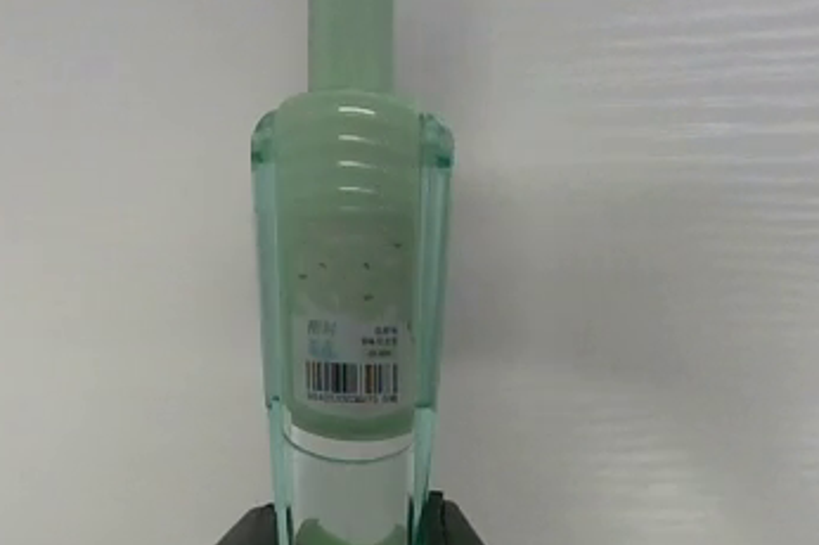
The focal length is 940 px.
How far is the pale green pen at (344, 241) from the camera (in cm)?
13.1
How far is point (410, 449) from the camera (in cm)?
14.1
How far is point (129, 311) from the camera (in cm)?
21.1
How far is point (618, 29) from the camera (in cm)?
16.5
